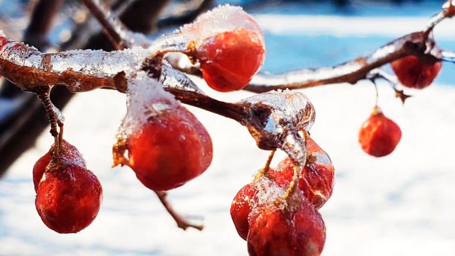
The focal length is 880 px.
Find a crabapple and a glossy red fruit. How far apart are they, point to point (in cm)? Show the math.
Crabapple: at (67, 194), depth ≈ 14.7 cm
Glossy red fruit: at (169, 149), depth ≈ 11.6 cm
Offset across the image ≈ 2.1 cm
Depth offset = 14.7 - 11.6 = 3.1 cm
Distance = sqrt(offset across the image^2 + depth offset^2) = sqrt(2.1^2 + 3.1^2) = 3.7 cm
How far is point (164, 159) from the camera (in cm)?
11.5
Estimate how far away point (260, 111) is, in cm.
12.3
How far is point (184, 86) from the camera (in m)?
0.13
